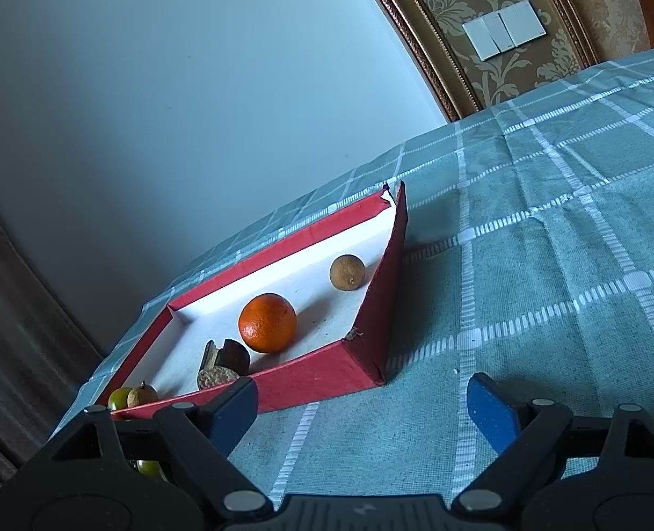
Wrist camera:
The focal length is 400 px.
Depth of point <622, 192> from the viewer?
0.201 meters
Compared to point <591, 271>, how much farther from the lens is point <131, 324>?
0.957 meters
How far away does point <501, 287> sit from the point where this was shot?
0.203 meters
What's the as-the-crow-flies distance from point <501, 287> to point <622, 192>?
0.109 meters
What's the depth of point <21, 357> in this frame?
0.906 meters
how far away is point <528, 102> from the camera in this shot
0.469 meters
Distance of point <293, 415> from camera < 0.43 meters? Yes or no?
Yes
